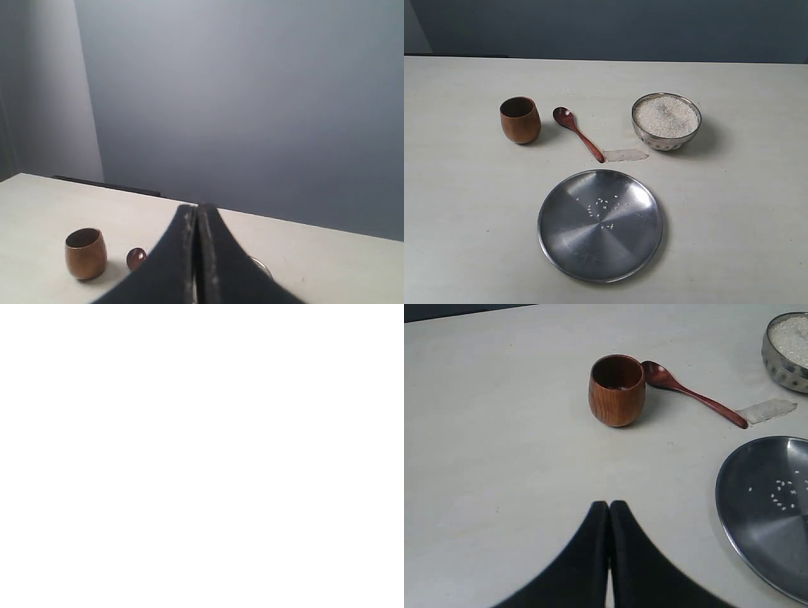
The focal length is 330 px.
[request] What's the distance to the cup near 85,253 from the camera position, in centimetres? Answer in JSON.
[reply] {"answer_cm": 60.3}
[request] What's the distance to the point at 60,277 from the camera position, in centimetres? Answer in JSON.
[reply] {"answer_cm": 64.9}
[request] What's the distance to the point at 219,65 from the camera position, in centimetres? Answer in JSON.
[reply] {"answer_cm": 101.6}
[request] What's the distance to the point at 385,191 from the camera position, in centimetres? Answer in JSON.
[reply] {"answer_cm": 94.7}
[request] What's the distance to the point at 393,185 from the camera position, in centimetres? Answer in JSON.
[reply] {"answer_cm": 93.3}
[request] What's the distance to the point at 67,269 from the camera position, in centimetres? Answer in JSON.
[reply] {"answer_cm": 66.8}
